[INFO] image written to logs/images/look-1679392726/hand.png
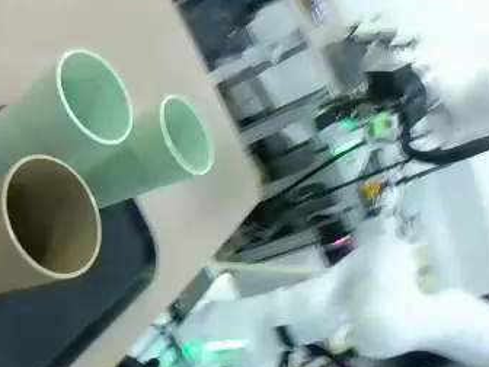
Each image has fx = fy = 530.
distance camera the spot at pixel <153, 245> About 66.3 cm.
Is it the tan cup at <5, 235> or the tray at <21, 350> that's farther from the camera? The tray.
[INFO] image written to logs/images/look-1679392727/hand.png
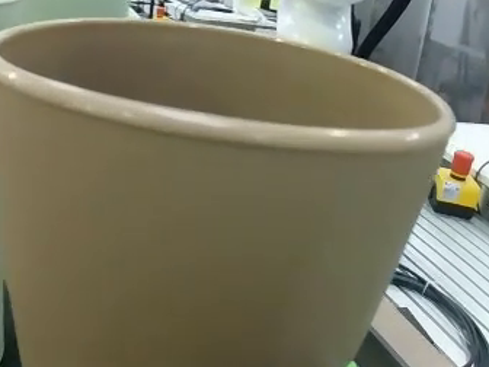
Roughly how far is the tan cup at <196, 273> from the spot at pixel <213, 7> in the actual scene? About 231.3 cm.
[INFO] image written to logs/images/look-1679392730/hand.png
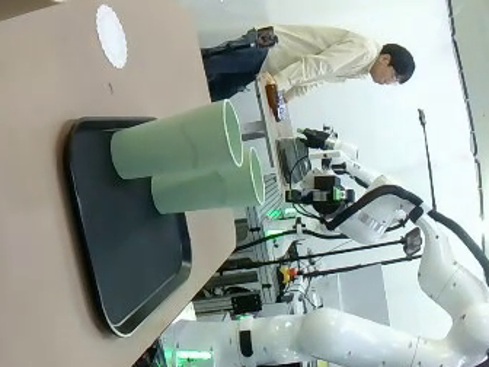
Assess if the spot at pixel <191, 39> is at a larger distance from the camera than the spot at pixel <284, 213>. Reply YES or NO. NO.
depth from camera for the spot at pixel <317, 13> About 354.5 cm.
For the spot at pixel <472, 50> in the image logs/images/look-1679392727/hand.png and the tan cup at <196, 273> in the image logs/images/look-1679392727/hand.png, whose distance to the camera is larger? The spot at pixel <472, 50> in the image logs/images/look-1679392727/hand.png.
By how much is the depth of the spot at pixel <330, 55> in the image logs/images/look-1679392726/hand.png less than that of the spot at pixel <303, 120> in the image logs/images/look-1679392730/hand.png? 146.3 cm.
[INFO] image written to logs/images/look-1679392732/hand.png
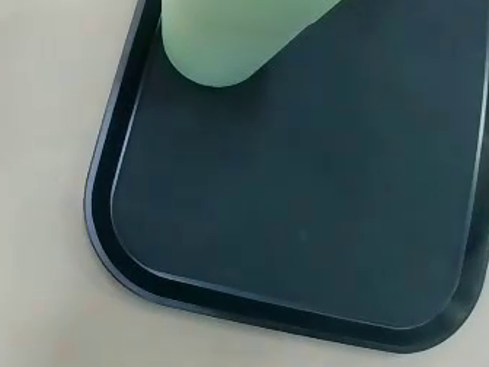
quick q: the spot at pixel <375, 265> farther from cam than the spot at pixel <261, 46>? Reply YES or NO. YES.
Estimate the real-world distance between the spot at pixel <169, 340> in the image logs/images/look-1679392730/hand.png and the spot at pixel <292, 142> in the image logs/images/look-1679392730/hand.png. About 172.2 cm.
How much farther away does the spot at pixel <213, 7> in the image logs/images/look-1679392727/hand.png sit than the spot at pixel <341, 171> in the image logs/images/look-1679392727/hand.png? About 217.7 cm.
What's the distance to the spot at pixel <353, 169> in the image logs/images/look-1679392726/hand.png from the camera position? About 231.3 cm.
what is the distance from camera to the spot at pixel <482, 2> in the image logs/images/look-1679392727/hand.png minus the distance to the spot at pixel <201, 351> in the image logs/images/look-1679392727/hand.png About 273.4 cm.
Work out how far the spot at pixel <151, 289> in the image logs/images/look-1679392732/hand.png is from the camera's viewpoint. About 28.9 cm.
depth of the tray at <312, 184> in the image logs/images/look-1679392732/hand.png About 32.1 cm.
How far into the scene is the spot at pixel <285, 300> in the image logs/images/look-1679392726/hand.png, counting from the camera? About 90.8 cm.
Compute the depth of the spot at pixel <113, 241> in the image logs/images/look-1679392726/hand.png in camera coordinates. About 61.0 cm.
